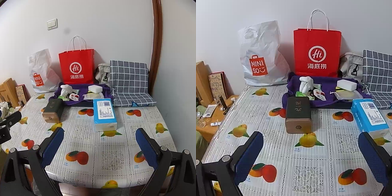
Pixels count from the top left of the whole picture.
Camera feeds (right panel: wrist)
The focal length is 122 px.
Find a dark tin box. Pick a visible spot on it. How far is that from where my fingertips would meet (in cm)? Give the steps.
Where the fingertips would meet: at (310, 130), depth ≈ 13.1 cm
Dark tin box: at (298, 117), depth ≈ 36.2 cm
Forward = object depth − fingertip depth = 36.2 − 13.1 = 23.1 cm
Right of the fingertips ≈ -3.6 cm
Down from the fingertips ≈ 2.1 cm
Total distance = √(forward² + right² + down²) = √(23.1² + (-3.6)² + 2.1²) = 23.5 cm
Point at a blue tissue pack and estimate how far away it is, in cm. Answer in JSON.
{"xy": [369, 117], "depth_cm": 37.2}
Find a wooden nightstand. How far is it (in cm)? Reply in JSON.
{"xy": [213, 117], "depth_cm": 62.5}
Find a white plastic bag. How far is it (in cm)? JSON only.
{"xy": [262, 56], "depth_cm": 48.2}
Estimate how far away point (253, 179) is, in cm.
24.9
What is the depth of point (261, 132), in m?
0.380
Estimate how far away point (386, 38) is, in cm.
59.5
